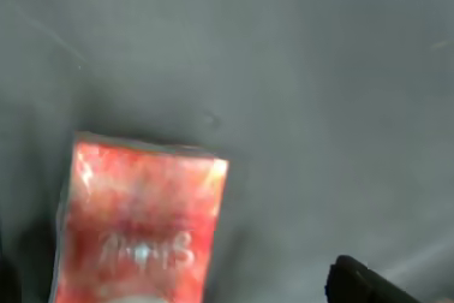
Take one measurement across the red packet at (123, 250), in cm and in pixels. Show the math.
Real size ≈ 4.6 cm
Edges: (57, 239), (208, 266)
Apparent size = √((208 − 57)² + (266 − 239)²) = 153 px
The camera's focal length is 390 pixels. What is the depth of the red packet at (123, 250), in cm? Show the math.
Depth = focal length × real size / apparent size = 390 × 4.6 / 153 = 11.7 cm
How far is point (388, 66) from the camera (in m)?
0.174
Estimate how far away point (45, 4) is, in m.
0.140
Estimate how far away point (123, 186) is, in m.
0.113
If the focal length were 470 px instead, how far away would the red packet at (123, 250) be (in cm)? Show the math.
Depth = focal length × real size / apparent size = 470 × 4.6 / 153 = 14.1 cm
